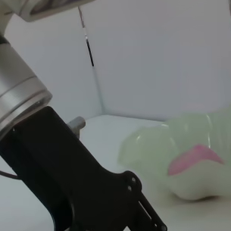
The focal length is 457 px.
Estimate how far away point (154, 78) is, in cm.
81.7
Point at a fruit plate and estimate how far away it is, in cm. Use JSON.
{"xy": [200, 187], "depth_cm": 47.0}
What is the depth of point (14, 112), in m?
0.258
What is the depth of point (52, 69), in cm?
93.1
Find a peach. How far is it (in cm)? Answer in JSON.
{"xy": [197, 157], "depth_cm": 47.8}
